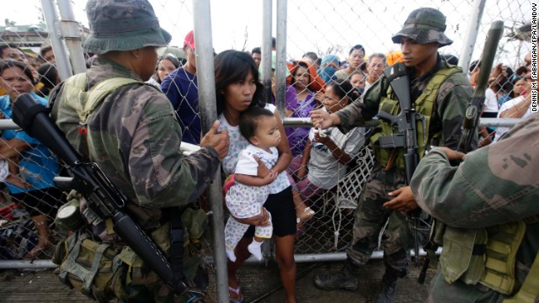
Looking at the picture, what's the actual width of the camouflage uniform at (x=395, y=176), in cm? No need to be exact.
56 centimetres
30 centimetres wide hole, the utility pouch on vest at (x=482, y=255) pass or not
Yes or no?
yes
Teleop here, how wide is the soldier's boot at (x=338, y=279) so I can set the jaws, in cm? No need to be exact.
9 centimetres
